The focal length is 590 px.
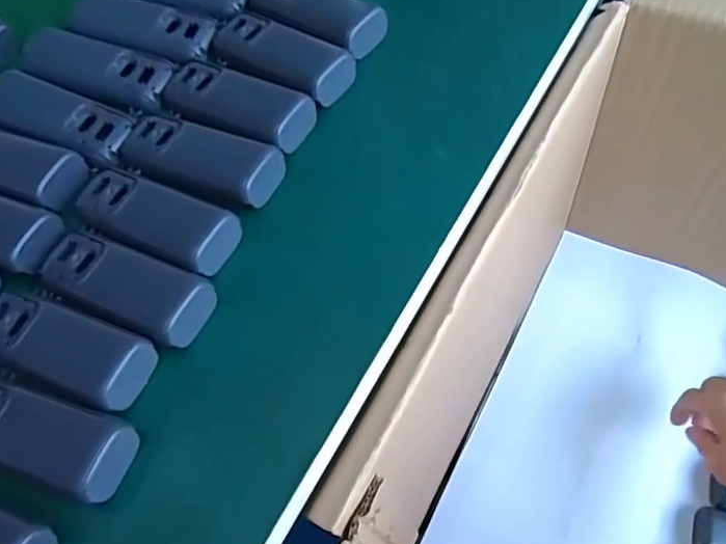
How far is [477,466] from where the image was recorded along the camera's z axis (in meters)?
0.536

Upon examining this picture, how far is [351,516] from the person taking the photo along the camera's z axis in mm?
281

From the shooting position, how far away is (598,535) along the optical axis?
49.3 cm

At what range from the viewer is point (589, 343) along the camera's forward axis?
584 millimetres

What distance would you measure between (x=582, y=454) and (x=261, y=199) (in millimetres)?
376

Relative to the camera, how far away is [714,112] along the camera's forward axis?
448mm

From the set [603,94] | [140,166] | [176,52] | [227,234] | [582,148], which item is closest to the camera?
[227,234]

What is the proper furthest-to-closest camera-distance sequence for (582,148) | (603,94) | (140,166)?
(582,148) > (603,94) > (140,166)

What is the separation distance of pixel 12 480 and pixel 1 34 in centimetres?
31.8

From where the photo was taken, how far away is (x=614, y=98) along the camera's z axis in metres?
0.481

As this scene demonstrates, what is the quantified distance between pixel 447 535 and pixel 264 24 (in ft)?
1.437

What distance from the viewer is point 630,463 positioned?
1.707 ft

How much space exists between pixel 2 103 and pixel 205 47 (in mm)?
139

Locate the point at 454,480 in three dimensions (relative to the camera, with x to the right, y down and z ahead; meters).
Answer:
(0.087, 0.197, 0.541)

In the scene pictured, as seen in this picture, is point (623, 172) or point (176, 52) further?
point (623, 172)

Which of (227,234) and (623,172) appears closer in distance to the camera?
(227,234)

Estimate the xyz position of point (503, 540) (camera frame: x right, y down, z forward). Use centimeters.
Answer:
(12.4, 23.7, 49.8)

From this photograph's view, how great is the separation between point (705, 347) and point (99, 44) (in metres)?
0.580

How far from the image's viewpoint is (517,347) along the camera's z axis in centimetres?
59.5

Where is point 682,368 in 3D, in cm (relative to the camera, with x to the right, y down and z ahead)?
(31.3, 9.4, 55.7)

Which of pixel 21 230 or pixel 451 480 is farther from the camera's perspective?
pixel 451 480

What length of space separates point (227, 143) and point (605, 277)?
0.424 metres

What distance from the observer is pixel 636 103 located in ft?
1.559
